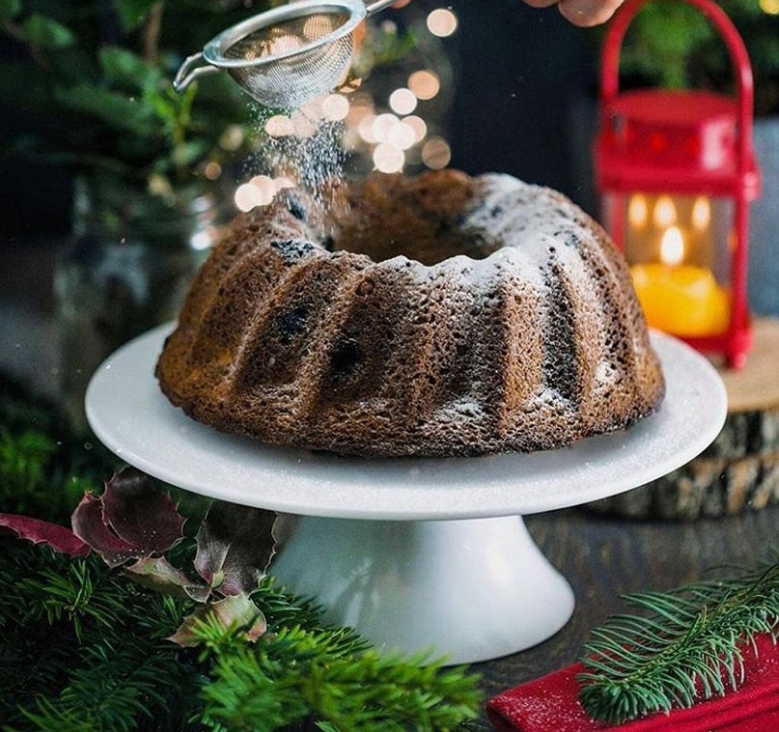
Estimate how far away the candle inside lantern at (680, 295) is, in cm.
112.1
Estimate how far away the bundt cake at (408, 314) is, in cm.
87.0
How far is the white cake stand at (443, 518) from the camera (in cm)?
90.0
